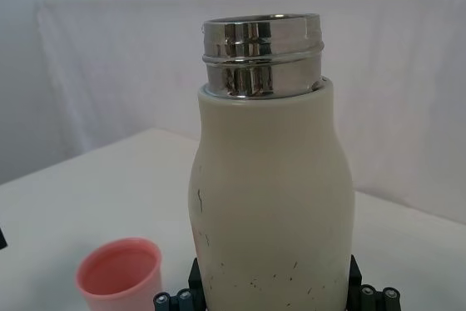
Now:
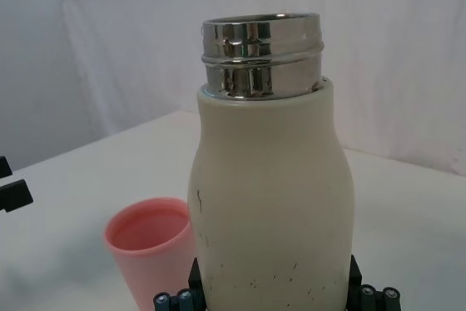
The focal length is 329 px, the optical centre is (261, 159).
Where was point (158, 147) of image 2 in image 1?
[132, 169]
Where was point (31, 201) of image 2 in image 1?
[5, 245]
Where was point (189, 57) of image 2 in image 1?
[165, 79]
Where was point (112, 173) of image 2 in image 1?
[85, 195]
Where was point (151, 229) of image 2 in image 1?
[121, 268]
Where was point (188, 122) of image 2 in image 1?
[163, 142]
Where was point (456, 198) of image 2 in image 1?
[407, 232]
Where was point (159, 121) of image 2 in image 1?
[134, 139]
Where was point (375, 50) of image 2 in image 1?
[340, 91]
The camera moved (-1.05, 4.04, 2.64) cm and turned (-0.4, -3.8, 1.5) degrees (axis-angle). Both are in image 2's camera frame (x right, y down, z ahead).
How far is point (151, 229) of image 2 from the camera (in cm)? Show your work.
Same point in image 1: (121, 268)
Lens distortion: small
With the camera's turn undone = (121, 268) rotated by (0.4, 3.8, -1.5) degrees = (149, 266)
Disparity in y = 266 − 229 = 37 px
Pixels from centre = 266 − 159 = 107 px
Depth = (focal length × move down − pixels from centre × move ahead) / disparity = (329 × 4.04 − 107 × 2.64) / 37 = (1329.16 − 282.48) / 37 = 1046.68 / 37 = 28.3 cm
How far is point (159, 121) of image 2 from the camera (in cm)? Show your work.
Same point in image 1: (134, 139)
Lens distortion: small
With the camera's turn undone = (134, 139) rotated by (0.4, 3.8, -1.5) degrees = (158, 140)
Disparity in y = 140 − 121 = 19 px
Pixels from centre = 140 − 159 = -19 px
Depth = (focal length × move down − pixels from centre × move ahead) / disparity = (329 × 4.04 − (-19) × 2.64) / 19 = (1329.16 − (-50.16)) / 19 = 1379.32 / 19 = 72.6 cm
